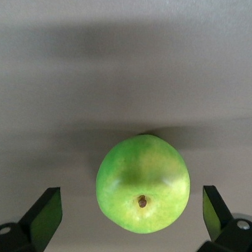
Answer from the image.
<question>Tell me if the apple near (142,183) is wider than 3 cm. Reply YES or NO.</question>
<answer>YES</answer>
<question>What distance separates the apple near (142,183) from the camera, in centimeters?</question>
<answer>18.4 cm</answer>
